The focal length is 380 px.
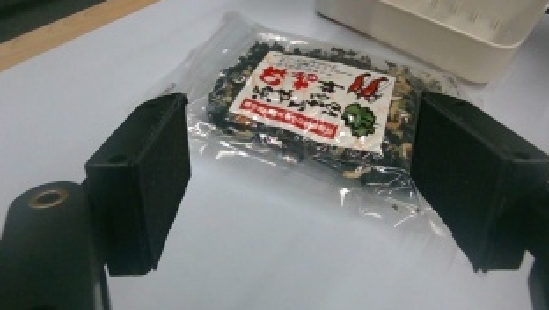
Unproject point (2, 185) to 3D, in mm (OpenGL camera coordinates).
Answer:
(-190, -21, -268)

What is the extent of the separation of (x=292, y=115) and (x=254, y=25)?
150 mm

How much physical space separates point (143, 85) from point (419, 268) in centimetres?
27.2

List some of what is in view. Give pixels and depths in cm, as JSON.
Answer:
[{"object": "seaweed bag", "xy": [310, 108], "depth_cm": 30.8}]

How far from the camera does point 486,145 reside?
0.256ft

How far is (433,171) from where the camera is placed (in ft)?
0.32

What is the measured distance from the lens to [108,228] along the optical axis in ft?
0.25

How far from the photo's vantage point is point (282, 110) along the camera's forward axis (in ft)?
1.00

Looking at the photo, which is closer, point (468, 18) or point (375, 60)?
point (375, 60)

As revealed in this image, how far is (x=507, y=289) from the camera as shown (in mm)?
245

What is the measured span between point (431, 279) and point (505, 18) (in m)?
0.34

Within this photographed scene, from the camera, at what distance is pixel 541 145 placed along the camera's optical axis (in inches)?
12.96

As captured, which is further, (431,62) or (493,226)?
(431,62)

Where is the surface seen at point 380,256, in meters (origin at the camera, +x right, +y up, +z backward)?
(0.070, -0.066, -0.253)

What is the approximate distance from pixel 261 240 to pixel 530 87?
1.062 ft

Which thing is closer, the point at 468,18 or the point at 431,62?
the point at 431,62

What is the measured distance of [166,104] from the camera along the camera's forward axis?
0.316 ft

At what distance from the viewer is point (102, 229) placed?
75mm
